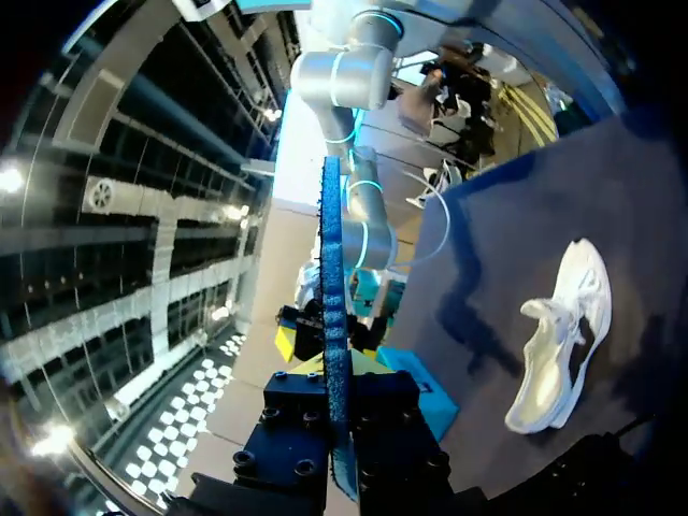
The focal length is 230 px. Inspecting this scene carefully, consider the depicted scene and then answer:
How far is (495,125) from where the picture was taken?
1.432 meters

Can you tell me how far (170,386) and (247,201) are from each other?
18.816ft

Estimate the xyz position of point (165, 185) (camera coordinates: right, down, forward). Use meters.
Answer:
(-3.447, -1.521, 3.250)

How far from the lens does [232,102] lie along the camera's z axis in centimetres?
402.2

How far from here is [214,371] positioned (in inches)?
198.51

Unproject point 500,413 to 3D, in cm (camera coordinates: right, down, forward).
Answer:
(31.2, 29.5, 29.2)

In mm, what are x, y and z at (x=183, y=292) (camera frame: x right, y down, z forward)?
(-3732, 694, 4387)

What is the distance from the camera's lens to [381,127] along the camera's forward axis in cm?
168.9

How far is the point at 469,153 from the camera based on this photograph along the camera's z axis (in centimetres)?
170.7

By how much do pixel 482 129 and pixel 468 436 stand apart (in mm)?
2270

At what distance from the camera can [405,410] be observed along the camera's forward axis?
66mm

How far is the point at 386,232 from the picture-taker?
0.478m

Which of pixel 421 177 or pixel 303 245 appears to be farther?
pixel 303 245

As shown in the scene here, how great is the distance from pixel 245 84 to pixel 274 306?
5.425 metres

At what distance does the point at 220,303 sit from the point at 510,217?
7.230 m

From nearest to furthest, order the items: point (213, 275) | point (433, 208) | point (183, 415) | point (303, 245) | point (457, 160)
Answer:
1. point (433, 208)
2. point (457, 160)
3. point (303, 245)
4. point (183, 415)
5. point (213, 275)

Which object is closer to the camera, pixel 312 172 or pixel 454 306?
pixel 454 306

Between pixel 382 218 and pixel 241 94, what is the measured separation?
612.1 cm

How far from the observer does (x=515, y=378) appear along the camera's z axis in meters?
0.299

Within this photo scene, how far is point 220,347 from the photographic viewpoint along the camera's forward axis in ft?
18.944

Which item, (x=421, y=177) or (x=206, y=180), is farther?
(x=206, y=180)

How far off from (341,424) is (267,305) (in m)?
2.774

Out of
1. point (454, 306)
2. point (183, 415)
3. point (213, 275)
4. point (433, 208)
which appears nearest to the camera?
point (454, 306)
